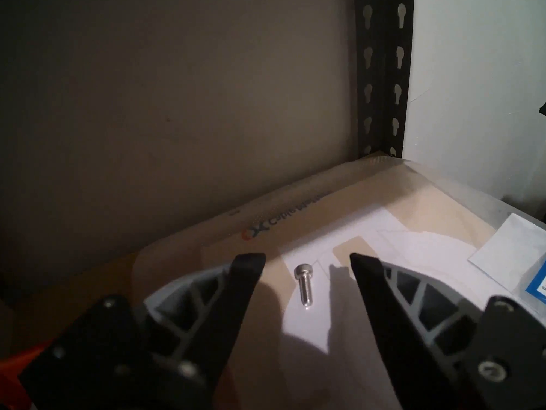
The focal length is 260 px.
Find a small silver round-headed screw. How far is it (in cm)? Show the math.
Position in the image: (305, 284)
Endpoints: (303, 263), (303, 305)
Apparent size = 305 − 263 = 42 px
True size ≈ 2.5 cm
Distance = focal length × true size ÷ apparent size = 260 × 2.5 ÷ 42 = 15.5 cm
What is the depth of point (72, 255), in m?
0.225
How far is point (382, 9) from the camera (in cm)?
22.7
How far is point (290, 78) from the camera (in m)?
0.244
